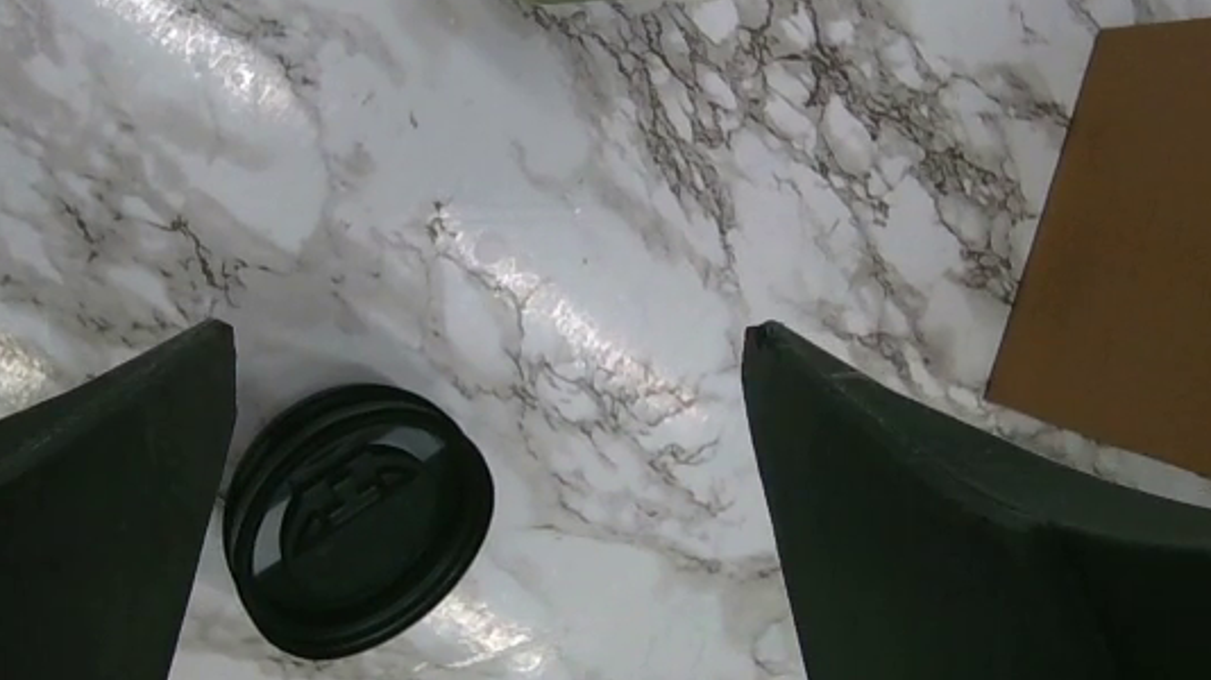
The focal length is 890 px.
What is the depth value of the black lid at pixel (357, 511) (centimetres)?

I'd estimate 30.7 cm.

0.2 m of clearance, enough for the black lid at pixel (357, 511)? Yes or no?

Yes

